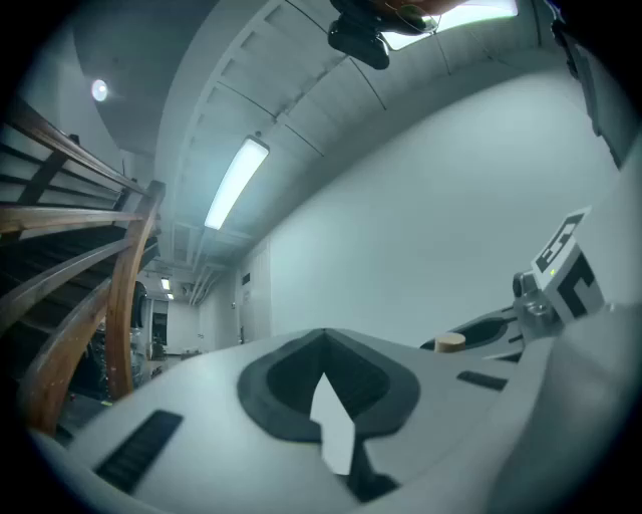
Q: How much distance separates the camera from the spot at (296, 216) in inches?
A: 50.9
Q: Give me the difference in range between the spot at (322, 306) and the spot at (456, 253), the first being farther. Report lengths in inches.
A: 16.3
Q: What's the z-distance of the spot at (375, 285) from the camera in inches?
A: 28.3
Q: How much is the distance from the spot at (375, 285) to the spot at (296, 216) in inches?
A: 35.4
